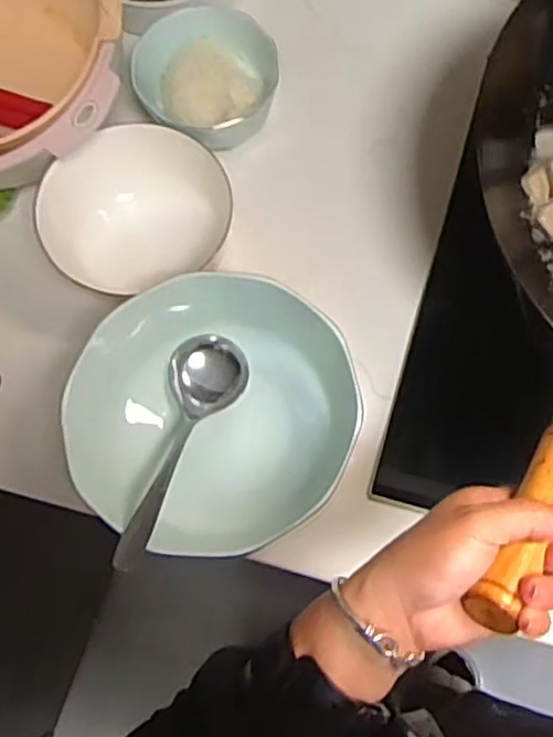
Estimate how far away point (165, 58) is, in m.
0.604
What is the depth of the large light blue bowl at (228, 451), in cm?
53.6
